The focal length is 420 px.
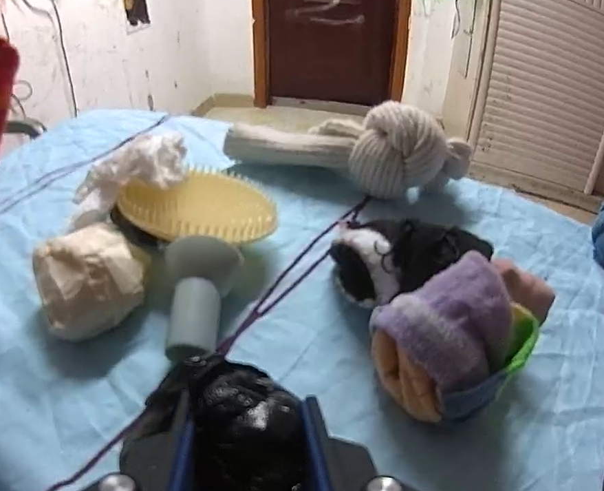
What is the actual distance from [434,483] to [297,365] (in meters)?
0.068

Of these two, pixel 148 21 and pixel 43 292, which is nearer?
pixel 43 292

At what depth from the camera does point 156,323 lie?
0.169m

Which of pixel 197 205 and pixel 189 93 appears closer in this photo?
pixel 197 205

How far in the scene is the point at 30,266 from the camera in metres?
0.194

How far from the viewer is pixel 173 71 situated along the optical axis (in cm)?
202.6

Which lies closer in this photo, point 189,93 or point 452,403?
point 452,403

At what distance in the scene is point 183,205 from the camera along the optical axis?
19.2cm

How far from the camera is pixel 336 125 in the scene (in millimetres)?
259

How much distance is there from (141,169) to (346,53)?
250.3cm

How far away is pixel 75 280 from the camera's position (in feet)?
0.477

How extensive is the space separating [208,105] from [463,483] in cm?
268.8

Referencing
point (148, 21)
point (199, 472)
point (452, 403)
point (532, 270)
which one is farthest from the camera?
point (148, 21)

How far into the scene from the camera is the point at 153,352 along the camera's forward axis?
0.156 m

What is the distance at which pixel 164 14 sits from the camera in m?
1.791

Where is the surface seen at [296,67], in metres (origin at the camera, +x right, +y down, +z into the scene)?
(-0.006, -1.107, 2.469)

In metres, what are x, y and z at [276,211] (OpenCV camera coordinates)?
(-0.013, -0.017, 0.210)

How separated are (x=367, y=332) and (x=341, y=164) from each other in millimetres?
117

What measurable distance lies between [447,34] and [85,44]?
6.121 feet

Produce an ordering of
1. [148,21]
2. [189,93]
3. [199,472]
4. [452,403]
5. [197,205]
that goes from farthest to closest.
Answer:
[189,93]
[148,21]
[197,205]
[452,403]
[199,472]

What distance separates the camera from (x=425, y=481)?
0.398ft

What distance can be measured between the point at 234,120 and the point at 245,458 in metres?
2.452

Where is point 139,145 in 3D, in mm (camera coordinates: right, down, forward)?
(-75, -49, 186)
